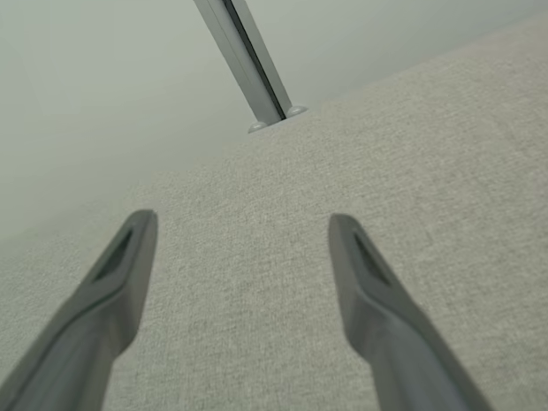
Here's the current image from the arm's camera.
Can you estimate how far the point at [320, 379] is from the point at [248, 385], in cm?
3.4 centimetres

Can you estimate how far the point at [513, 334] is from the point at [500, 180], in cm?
9.1 centimetres

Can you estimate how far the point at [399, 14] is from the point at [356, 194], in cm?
45.6 centimetres

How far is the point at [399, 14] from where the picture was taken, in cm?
61.6 centimetres

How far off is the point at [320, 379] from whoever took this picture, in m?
0.185 metres

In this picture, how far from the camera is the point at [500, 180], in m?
0.229 metres

